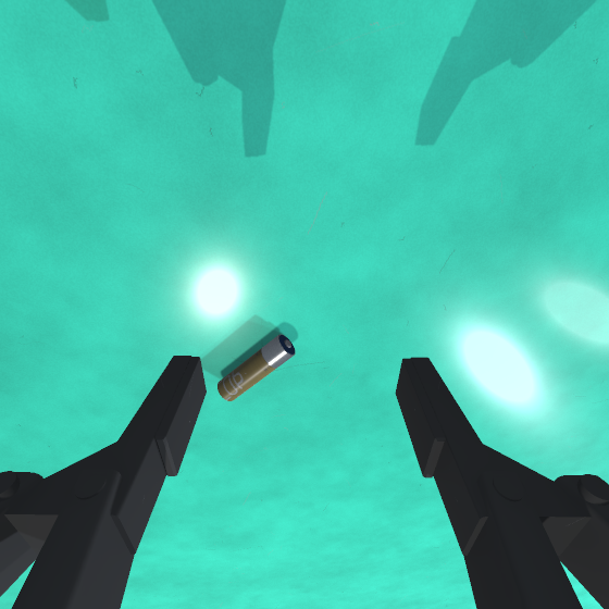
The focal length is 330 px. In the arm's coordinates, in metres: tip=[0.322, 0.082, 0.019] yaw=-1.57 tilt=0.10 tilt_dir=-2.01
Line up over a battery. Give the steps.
Battery: pixel (256, 368)
Where the gripper would land: (287, 256)
Gap right in the image: about -0.019 m
Gap up in the image: about -0.060 m
Image right, in the arm's axes = (cos(yaw), sin(yaw)) = (cos(-1.57), sin(-1.57)) = (0.001, -1.000)
Image up, in the arm's axes = (-sin(yaw), cos(yaw)) = (1.000, 0.001)
Move = gap right * image right + gap up * image up = -0.019 * (0.001, -1.000) + (-0.060) * (1.000, 0.001) = (-0.060, 0.019) m
New position = tip + move = (0.322, 0.082) + (-0.060, 0.019) = (0.262, 0.101) m
Length of the move = sqrt((-0.060)^2 + 0.019^2) = 0.063 m
Lined up already (within 0.02 m)? 0.063 >= 0.02, so no
